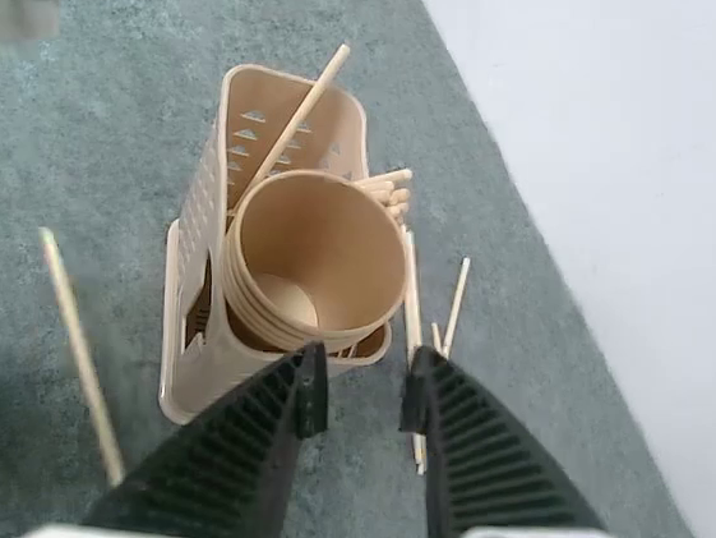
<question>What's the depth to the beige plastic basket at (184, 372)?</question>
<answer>12.6 inches</answer>
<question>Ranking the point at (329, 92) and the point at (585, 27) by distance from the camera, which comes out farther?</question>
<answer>The point at (585, 27)</answer>
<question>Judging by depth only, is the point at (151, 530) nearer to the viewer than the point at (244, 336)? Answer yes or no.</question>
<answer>Yes</answer>
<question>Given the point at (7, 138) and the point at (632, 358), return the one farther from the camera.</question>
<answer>The point at (632, 358)</answer>
